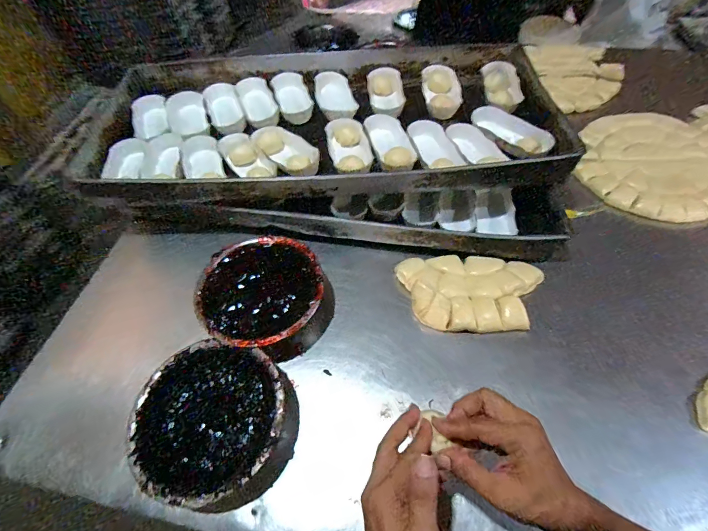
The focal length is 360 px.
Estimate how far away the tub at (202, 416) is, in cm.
46.3
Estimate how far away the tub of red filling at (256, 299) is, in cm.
55.7
